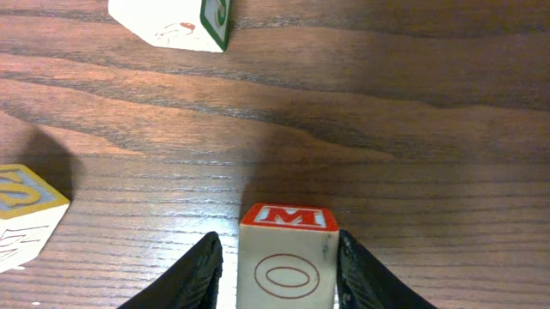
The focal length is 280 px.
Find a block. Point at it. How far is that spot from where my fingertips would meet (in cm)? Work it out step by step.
Where the fingertips would meet: pixel (271, 255), depth ≈ 9.5 cm
Block: pixel (287, 233), depth ≈ 8.4 cm
Forward = object depth − fingertip depth = 8.4 − 9.5 = -1.1 cm
Right of the fingertips ≈ 0.5 cm
Down from the fingertips ≈ -1.1 cm
Total distance = √(forward² + right² + down²) = √((-1.1)² + 0.5² + (-1.1)²) = 1.6 cm
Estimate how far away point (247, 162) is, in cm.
11.4
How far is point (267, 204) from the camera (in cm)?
11.2
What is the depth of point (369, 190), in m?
0.110
